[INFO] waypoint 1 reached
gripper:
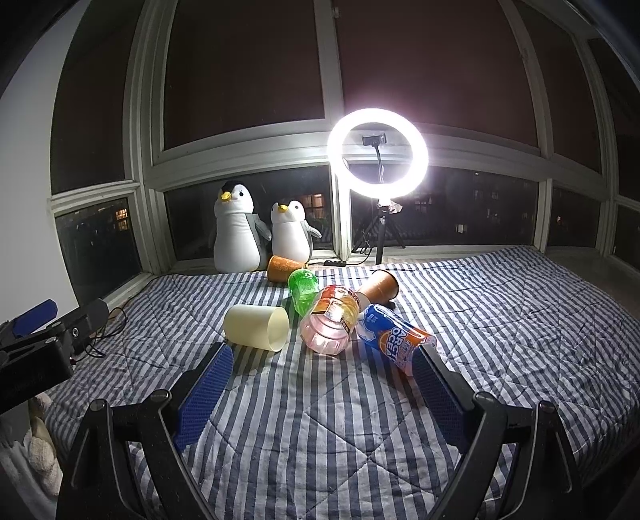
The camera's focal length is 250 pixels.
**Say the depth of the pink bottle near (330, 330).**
14.1 in

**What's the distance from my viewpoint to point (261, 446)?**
9.1 in

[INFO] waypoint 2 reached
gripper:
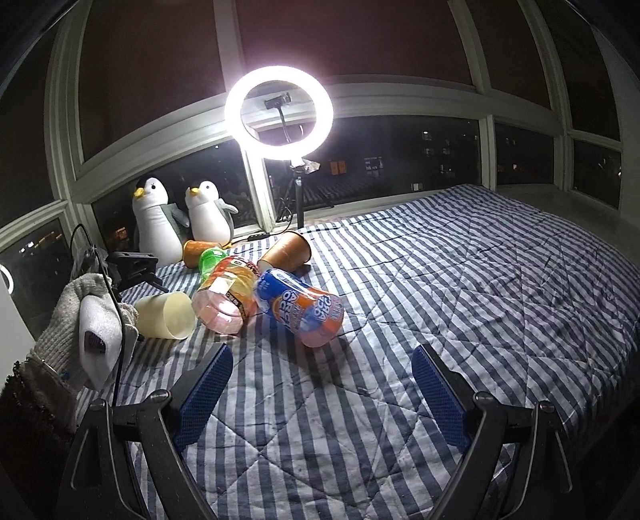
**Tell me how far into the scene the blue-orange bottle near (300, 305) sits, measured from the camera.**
10.5 in

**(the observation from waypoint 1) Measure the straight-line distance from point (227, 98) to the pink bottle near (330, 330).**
31.5 in

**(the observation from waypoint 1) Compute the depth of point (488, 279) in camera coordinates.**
22.2 in

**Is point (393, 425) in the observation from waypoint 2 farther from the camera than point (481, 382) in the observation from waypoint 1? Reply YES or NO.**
NO

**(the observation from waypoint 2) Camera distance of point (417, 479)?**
5.3 in

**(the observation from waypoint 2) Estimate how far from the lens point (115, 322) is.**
6.6 in

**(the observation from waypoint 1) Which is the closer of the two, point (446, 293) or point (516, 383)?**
point (516, 383)

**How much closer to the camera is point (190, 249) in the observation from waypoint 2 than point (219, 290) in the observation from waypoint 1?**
4.1 in

